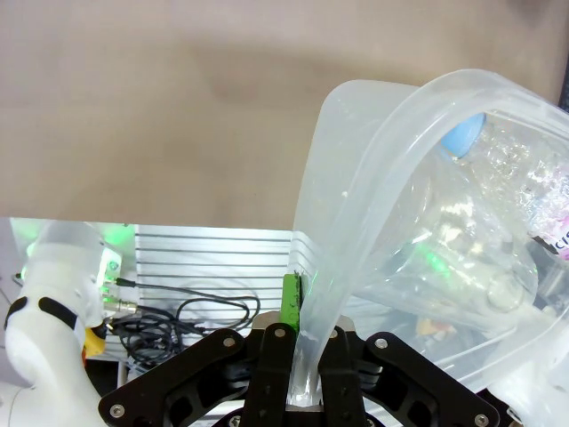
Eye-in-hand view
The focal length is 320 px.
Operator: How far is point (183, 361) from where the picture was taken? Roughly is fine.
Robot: Depth: 9 centimeters.
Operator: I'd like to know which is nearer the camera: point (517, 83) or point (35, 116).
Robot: Point (35, 116) is closer to the camera.
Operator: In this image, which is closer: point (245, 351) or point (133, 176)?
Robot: It's point (245, 351).
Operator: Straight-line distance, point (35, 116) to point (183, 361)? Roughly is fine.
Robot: Close to 31 centimeters.
